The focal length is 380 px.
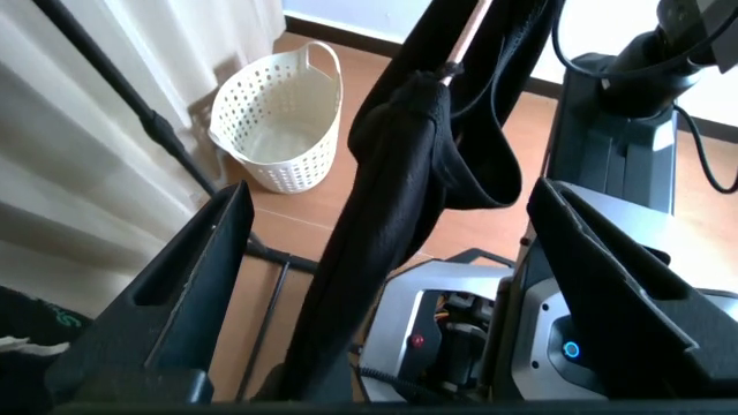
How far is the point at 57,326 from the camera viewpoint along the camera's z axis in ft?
1.762

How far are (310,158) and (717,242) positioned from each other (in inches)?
57.95

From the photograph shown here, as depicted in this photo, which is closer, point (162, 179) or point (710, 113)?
point (162, 179)

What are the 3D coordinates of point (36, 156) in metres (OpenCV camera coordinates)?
(-0.546, -0.086, 0.615)

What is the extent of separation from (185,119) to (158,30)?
256 mm

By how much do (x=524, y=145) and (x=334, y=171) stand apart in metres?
0.748

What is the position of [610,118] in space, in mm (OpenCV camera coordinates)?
(311, -114, 472)

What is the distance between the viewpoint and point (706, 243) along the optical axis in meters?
1.330

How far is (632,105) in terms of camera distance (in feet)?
1.496

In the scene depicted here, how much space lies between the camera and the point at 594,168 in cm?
45.7

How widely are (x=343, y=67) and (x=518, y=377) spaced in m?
1.465

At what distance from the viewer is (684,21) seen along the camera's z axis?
1.226 ft

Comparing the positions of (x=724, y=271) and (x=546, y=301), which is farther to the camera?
(x=724, y=271)

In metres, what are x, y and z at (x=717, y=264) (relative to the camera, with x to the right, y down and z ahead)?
(1.239, 0.199, 1.304)

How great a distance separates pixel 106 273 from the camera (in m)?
0.949

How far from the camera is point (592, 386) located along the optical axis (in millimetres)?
384

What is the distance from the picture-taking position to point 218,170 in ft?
4.392

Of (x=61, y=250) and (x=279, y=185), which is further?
(x=279, y=185)

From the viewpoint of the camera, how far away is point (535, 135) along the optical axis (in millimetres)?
1488

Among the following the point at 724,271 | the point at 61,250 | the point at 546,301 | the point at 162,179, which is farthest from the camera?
the point at 724,271

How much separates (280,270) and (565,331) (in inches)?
39.03

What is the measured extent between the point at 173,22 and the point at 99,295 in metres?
0.699

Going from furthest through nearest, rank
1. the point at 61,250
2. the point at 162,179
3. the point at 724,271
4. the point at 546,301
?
the point at 724,271, the point at 162,179, the point at 61,250, the point at 546,301
